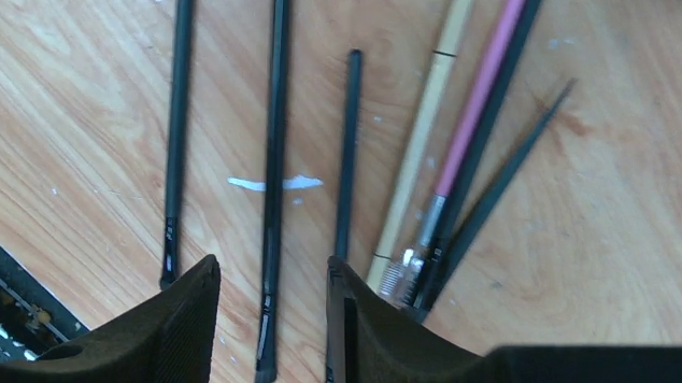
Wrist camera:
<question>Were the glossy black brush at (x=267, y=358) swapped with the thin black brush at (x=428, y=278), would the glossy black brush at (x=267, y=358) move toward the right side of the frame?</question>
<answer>yes</answer>
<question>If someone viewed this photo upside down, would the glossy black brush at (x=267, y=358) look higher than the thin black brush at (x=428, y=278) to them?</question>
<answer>yes</answer>
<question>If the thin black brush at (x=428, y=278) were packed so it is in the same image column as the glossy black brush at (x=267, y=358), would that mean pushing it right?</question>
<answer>no</answer>
